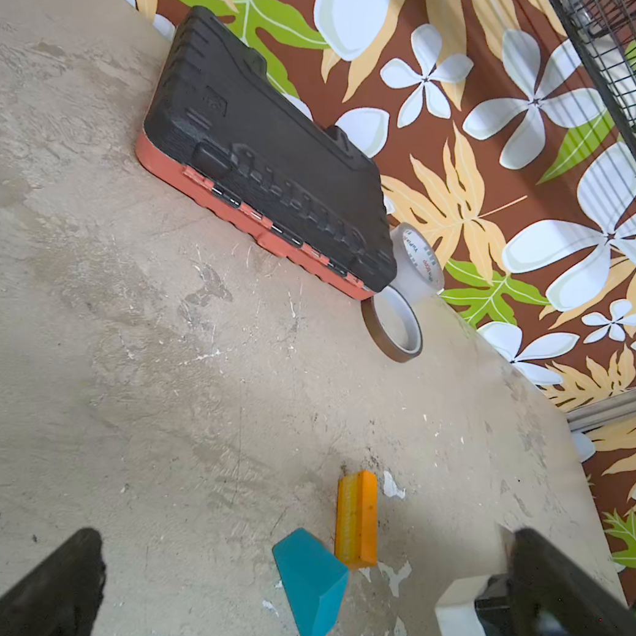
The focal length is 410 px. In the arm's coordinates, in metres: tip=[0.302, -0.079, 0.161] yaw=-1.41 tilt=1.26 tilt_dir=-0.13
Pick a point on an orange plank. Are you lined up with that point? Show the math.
Orange plank: pixel (356, 517)
Going straight down, the gripper lands at: (73, 620)
Error right in the picture ≈ 0.162 m
Error up in the picture ≈ 0.064 m
Picture right, in the arm's axes = (cos(yaw), sin(yaw)) = (cos(-1.41), sin(-1.41)) = (0.160, -0.987)
Picture up, in the arm's axes = (-sin(yaw), cos(yaw)) = (0.987, 0.160)
Move = error right · picture right + error up · picture up = 0.162 · (0.160, -0.987) + 0.064 · (0.987, 0.160) = (0.089, -0.150) m
New position = tip + move = (0.302, -0.079) + (0.089, -0.150) = (0.391, -0.229) m
Length of the move = √(0.089² + (-0.150)²) = 0.174 m
Lined up (within 0.02 m)? 0.174 ≥ 0.02, so no
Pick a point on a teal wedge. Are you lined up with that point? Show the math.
Teal wedge: pixel (309, 584)
Going straight down, the gripper lands at: (73, 620)
Error right in the picture ≈ 0.119 m
Error up in the picture ≈ 0.021 m
Picture right, in the arm's axes = (cos(yaw), sin(yaw)) = (cos(-1.41), sin(-1.41)) = (0.160, -0.987)
Picture up, in the arm's axes = (-sin(yaw), cos(yaw)) = (0.987, 0.160)
Move = error right · picture right + error up · picture up = 0.119 · (0.160, -0.987) + 0.021 · (0.987, 0.160) = (0.040, -0.114) m
New position = tip + move = (0.302, -0.079) + (0.040, -0.114) = (0.342, -0.193) m
Length of the move = √(0.040² + (-0.114)²) = 0.121 m
Lined up (within 0.02 m)? 0.121 ≥ 0.02, so no
